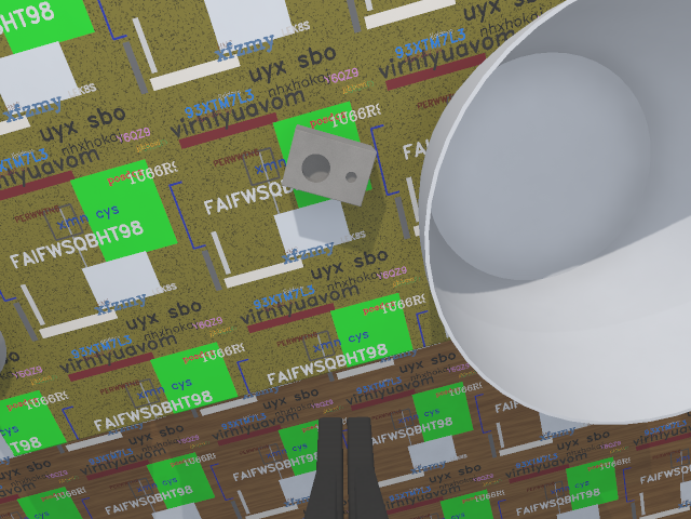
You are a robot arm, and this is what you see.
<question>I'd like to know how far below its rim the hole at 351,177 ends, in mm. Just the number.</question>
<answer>4</answer>
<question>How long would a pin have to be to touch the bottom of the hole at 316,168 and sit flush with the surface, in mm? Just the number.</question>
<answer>13</answer>
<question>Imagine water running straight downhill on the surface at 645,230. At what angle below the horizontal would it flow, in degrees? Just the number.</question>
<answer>75</answer>
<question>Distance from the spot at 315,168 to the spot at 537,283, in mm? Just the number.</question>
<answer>223</answer>
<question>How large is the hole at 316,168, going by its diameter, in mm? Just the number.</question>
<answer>22</answer>
